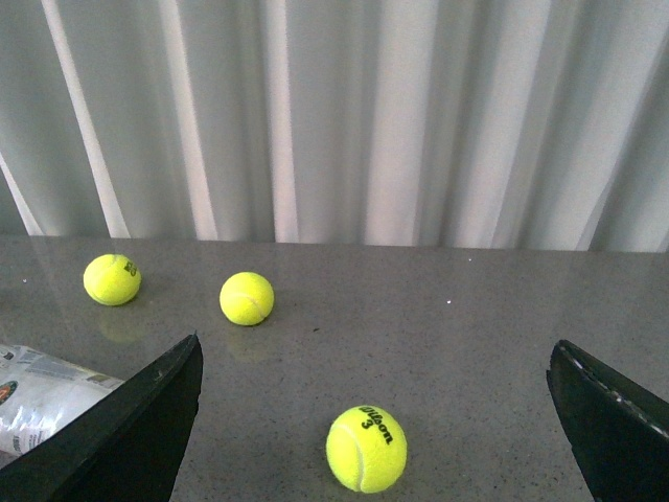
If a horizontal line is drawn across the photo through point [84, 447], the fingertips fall above it.
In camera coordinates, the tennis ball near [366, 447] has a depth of 324 millimetres.
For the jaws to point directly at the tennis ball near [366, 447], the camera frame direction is down.
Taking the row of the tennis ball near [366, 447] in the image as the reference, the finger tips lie above it.
